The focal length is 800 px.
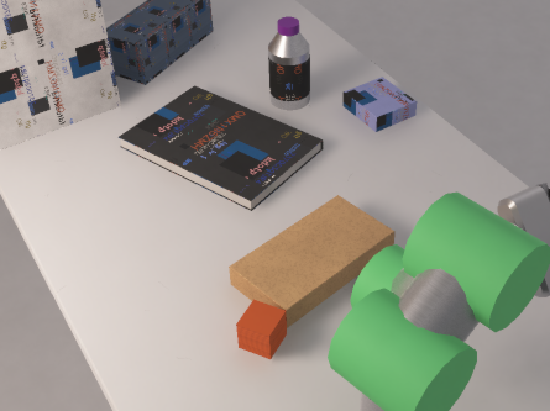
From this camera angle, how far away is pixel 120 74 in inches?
48.88

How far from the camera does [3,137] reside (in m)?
1.11

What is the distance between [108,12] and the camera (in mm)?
2728

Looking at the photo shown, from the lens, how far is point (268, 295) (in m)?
0.85

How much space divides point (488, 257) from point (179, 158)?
1.938ft

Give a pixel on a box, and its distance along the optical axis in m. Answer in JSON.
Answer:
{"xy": [21, 11], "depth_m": 1.028}

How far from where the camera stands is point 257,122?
43.99 inches

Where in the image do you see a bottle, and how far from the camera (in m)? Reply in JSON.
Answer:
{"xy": [289, 67], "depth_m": 1.122}

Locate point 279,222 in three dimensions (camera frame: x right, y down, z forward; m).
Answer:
(0.006, 0.021, 0.987)

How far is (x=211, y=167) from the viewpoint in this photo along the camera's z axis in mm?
1046

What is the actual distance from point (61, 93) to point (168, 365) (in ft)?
1.53

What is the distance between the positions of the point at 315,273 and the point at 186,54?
549 millimetres

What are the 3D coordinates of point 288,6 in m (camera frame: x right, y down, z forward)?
(0.024, -0.341, 1.403)

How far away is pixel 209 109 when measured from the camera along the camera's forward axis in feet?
3.76

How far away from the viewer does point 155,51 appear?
1.22 metres

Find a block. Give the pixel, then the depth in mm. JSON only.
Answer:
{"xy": [262, 328], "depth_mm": 810}
